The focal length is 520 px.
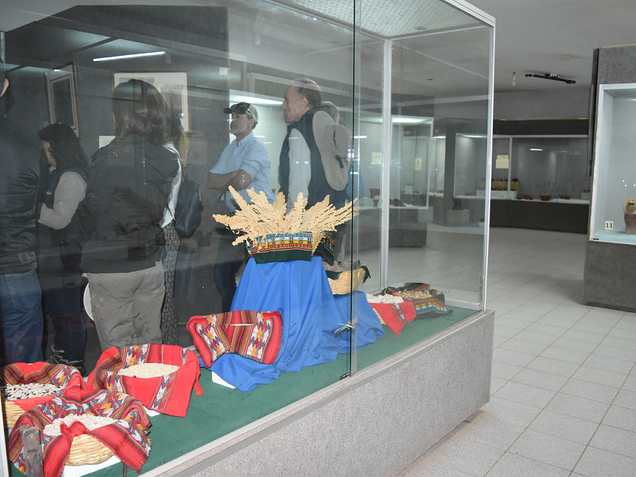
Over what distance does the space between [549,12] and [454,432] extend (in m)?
5.73

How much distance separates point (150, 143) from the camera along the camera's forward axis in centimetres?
201

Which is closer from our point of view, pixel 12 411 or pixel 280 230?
pixel 12 411

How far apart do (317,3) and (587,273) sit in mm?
4191

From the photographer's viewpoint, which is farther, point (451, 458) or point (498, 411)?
point (498, 411)

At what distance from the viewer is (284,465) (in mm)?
1549

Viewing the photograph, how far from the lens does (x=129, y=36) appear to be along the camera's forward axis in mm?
2021

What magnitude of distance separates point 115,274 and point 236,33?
117cm

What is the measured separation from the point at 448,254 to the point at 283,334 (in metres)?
1.40

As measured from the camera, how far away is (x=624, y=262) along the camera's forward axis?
4.92 m

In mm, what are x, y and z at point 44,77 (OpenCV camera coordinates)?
(-872, -514, 1650)

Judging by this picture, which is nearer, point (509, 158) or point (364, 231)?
point (364, 231)

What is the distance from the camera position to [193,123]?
2.25 m

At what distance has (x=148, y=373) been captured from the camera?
1.61 m

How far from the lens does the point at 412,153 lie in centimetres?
315

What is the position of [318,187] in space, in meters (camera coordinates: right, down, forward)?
(0.00, -0.19, 1.98)

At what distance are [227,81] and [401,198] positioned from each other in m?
1.43

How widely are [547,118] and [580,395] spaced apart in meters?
10.8

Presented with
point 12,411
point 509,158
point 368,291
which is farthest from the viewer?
point 509,158

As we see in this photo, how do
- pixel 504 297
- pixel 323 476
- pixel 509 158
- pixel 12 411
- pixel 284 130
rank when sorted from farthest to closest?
pixel 509 158 > pixel 504 297 > pixel 284 130 > pixel 323 476 > pixel 12 411

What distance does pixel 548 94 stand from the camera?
12448 mm

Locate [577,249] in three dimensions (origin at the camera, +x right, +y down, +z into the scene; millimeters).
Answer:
(4463, 188, 9001)

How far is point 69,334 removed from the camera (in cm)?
190
